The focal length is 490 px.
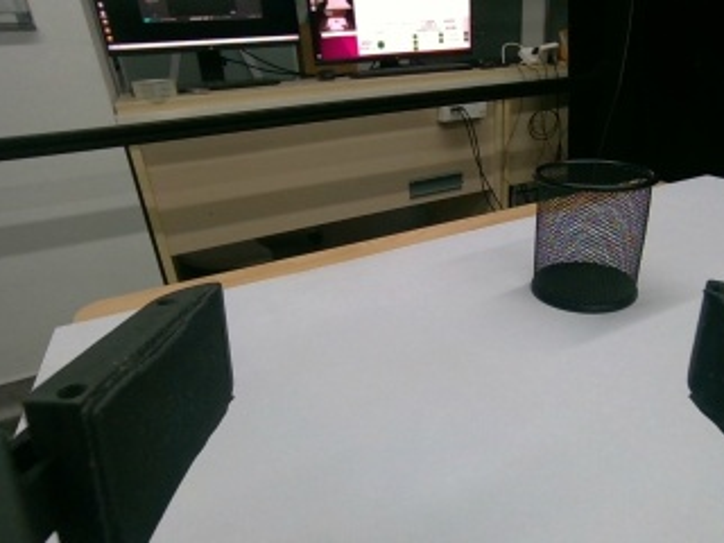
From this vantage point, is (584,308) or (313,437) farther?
(584,308)

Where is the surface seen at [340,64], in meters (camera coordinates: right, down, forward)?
(-0.073, -0.736, 1.754)

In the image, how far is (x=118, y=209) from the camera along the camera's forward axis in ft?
4.399

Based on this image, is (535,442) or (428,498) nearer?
(428,498)

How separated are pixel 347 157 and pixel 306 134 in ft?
0.476

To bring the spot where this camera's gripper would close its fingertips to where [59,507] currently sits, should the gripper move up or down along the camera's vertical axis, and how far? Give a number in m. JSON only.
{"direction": "down", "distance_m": 0.021}

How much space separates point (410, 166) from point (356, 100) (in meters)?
0.482

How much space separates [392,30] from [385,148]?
50.2cm

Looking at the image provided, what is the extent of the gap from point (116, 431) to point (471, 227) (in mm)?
579

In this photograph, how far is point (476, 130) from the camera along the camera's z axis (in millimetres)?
1649

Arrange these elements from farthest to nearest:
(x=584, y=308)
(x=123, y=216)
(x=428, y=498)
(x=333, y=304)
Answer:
1. (x=123, y=216)
2. (x=333, y=304)
3. (x=584, y=308)
4. (x=428, y=498)

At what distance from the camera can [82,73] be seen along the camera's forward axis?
1213 mm

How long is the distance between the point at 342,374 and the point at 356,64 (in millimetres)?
1674

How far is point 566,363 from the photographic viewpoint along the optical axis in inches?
11.92

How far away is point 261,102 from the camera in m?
1.318

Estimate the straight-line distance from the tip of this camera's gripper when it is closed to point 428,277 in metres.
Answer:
0.334

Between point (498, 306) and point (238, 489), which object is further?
point (498, 306)

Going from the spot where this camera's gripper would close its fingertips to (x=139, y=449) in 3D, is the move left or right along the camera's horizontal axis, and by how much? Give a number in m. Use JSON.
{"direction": "left", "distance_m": 0.050}

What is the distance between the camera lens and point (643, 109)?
1.419 m

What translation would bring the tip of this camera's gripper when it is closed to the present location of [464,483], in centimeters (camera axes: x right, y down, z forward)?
(2.9, 9.2, 11.5)

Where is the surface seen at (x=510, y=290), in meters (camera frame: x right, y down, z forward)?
(0.125, 0.016, 0.402)

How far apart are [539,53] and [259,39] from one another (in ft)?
3.300

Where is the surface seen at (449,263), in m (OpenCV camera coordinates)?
(0.085, -0.008, 0.468)

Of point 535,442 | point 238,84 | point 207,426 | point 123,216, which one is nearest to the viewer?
point 207,426

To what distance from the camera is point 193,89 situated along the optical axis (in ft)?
5.157

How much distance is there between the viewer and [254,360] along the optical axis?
1.136 feet

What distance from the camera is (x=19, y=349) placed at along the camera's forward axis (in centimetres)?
138.2
